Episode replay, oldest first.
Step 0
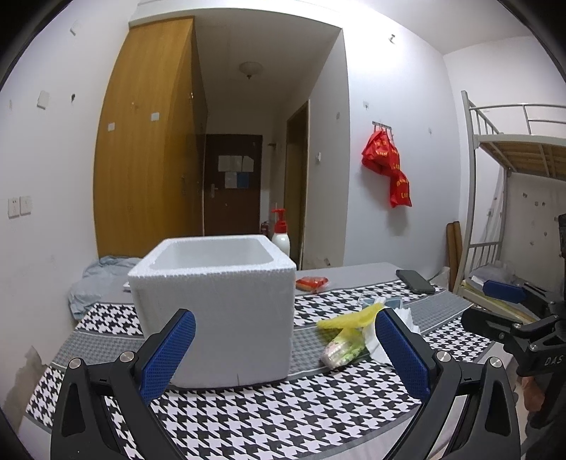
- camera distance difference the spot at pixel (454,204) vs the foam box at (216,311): 1.64 m
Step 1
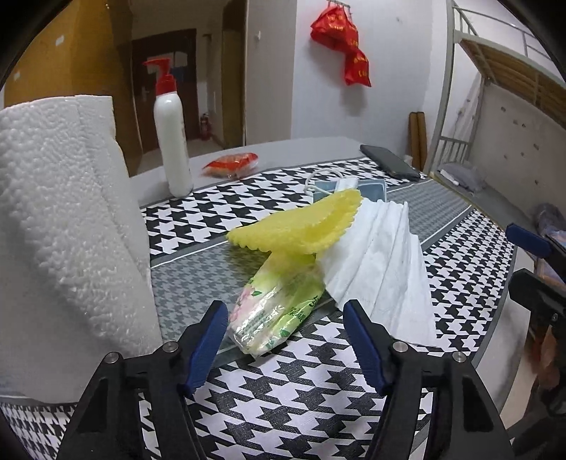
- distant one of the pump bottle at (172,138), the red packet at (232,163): The red packet
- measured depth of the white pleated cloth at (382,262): 0.16 m
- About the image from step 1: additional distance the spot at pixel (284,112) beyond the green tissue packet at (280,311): 1.08 m
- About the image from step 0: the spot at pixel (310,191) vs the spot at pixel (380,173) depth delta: 0.69 m
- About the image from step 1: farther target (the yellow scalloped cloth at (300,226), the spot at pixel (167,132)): The spot at pixel (167,132)
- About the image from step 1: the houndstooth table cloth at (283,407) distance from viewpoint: 0.11 m
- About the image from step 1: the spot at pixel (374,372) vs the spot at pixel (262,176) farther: The spot at pixel (262,176)
